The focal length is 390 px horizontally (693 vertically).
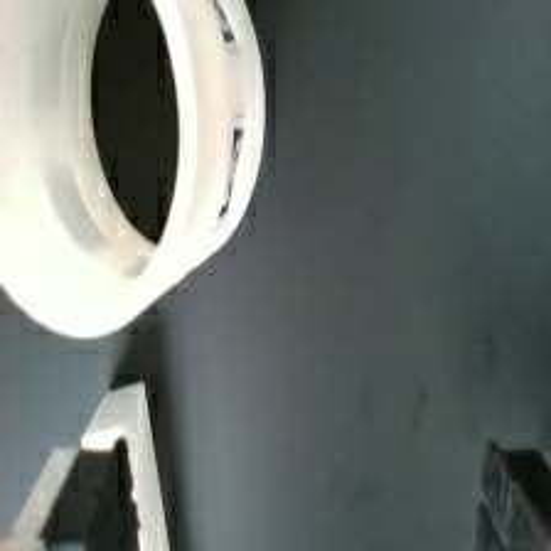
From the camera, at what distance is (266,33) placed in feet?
0.613

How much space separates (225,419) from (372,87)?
126 mm

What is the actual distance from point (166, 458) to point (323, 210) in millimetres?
117

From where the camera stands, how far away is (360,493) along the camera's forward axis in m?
0.222

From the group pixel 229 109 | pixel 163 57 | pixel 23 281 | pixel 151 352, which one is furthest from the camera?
pixel 151 352

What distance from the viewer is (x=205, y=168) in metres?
0.106

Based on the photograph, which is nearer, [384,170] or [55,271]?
[55,271]

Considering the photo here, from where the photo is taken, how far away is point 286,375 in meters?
0.212

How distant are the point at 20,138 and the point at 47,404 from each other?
12.1 cm

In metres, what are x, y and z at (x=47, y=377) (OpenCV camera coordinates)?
(-0.125, 0.032, 0.211)

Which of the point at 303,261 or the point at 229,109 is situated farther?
the point at 303,261

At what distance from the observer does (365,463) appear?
220 millimetres

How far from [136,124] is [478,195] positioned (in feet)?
0.568

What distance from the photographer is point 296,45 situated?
0.616 feet

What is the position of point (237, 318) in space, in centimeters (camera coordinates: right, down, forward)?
(-2.3, 1.4, 20.7)

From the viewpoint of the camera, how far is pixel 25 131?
12.4 centimetres

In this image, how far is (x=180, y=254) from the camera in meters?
0.104

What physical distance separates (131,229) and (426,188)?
150 millimetres

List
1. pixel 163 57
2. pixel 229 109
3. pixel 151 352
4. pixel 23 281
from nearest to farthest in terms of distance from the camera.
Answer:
pixel 23 281
pixel 229 109
pixel 163 57
pixel 151 352

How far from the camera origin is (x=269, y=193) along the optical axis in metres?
0.198

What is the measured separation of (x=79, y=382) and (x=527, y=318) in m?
0.242

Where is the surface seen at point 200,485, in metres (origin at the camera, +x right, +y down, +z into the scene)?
(-0.045, 0.069, 0.221)

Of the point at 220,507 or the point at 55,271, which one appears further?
the point at 220,507
